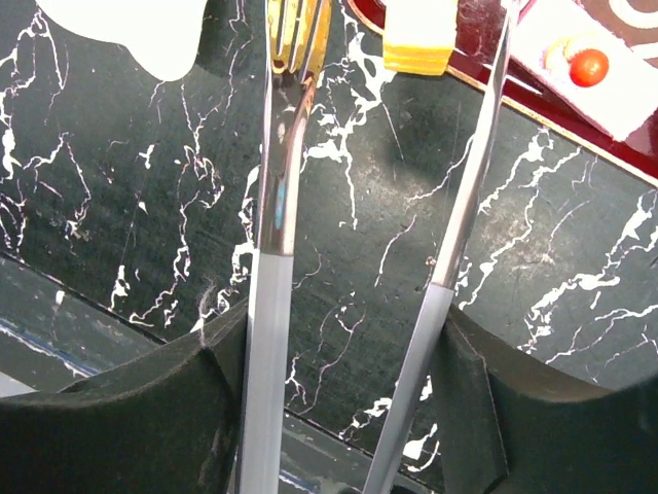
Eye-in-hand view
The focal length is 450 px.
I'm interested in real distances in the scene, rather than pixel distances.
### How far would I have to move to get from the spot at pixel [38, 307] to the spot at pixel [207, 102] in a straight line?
23.2 centimetres

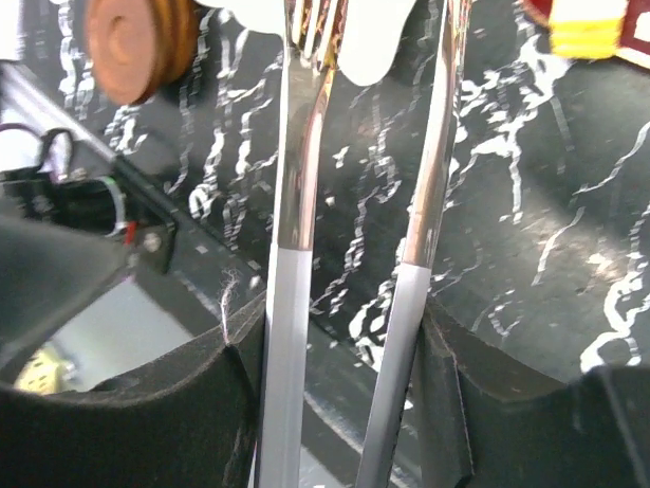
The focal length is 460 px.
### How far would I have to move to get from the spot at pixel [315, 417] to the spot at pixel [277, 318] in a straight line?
33.0 centimetres

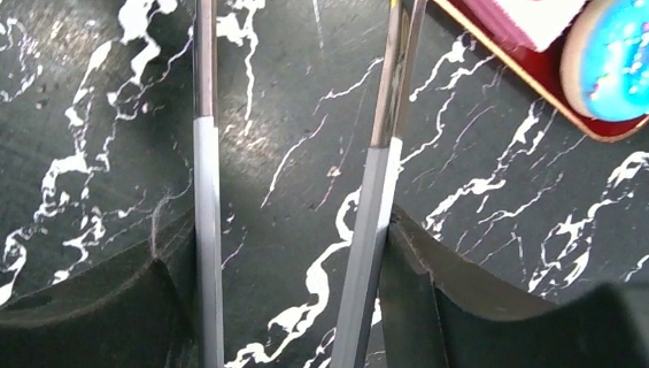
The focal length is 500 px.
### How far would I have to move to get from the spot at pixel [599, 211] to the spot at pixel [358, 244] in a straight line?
25.4 centimetres

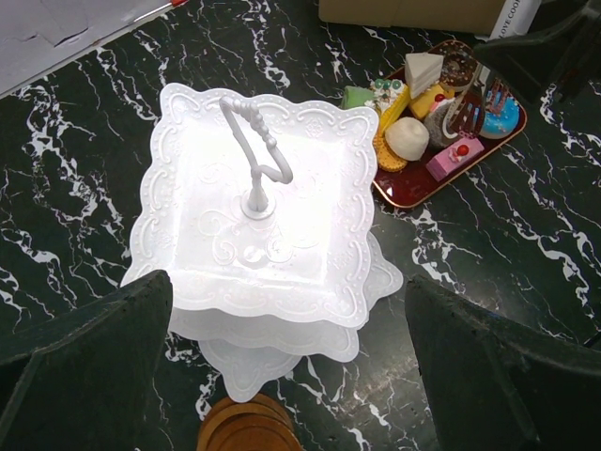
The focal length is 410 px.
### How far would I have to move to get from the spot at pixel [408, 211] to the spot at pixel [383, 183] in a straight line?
5.0 centimetres

